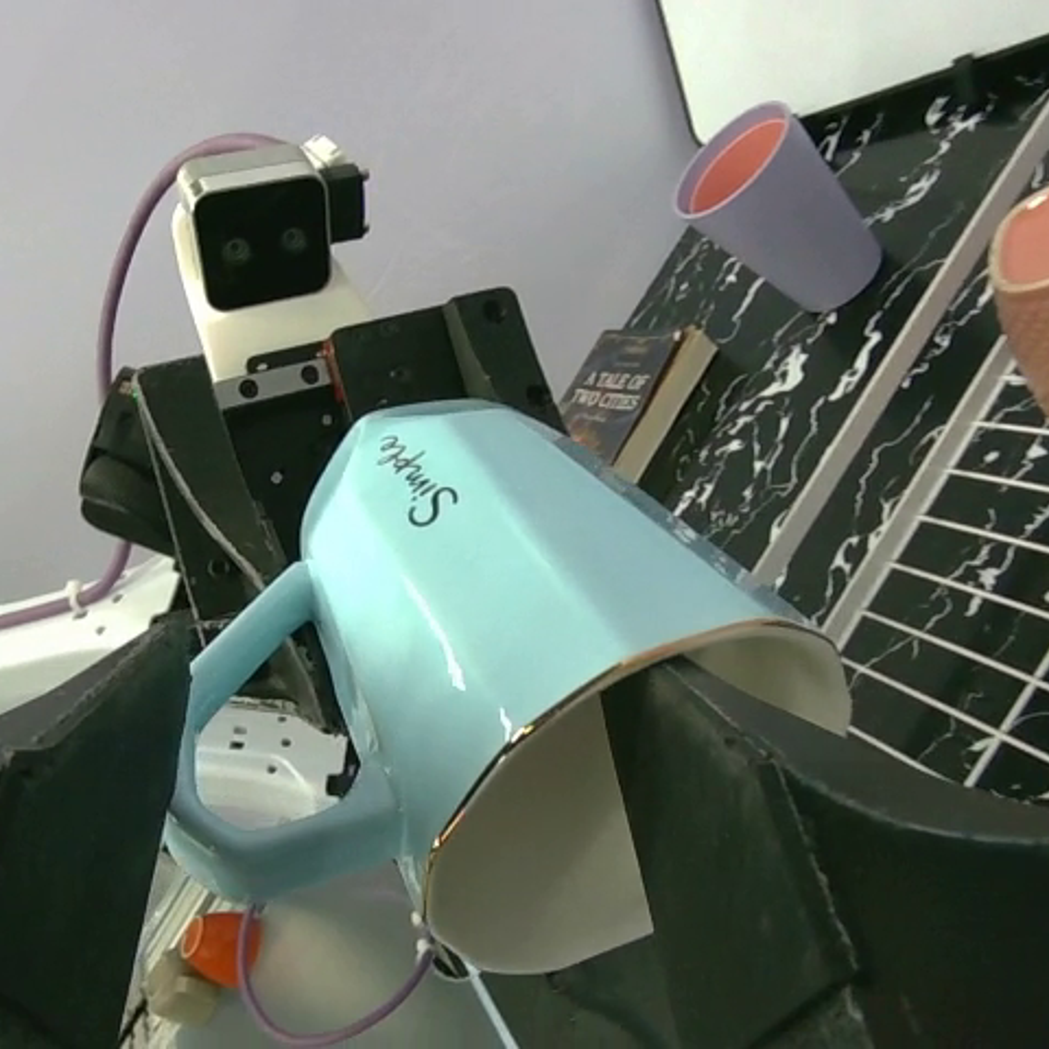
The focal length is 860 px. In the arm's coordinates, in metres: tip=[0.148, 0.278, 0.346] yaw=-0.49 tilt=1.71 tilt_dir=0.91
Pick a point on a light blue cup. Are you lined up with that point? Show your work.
Light blue cup: pixel (486, 578)
Where the gripper would land if lowered vertically: (411, 655)
Gap right in the picture ≈ 0.018 m
Gap up in the picture ≈ 0.007 m
Picture right, in the arm's axes = (cos(yaw), sin(yaw)) = (cos(-0.49), sin(-0.49)) = (0.882, -0.471)
Picture up, in the arm's axes = (-sin(yaw), cos(yaw)) = (0.471, 0.882)
Move = gap right * picture right + gap up * picture up = 0.018 * (0.882, -0.471) + 0.007 * (0.471, 0.882) = (0.019, -0.002) m
New position = tip + move = (0.148, 0.278) + (0.019, -0.002) = (0.167, 0.276) m
Distance to move = sqrt(0.019^2 + (-0.002)^2) = 0.019 m
Lined up (within 0.02 m)? 0.019 < 0.02, so yes
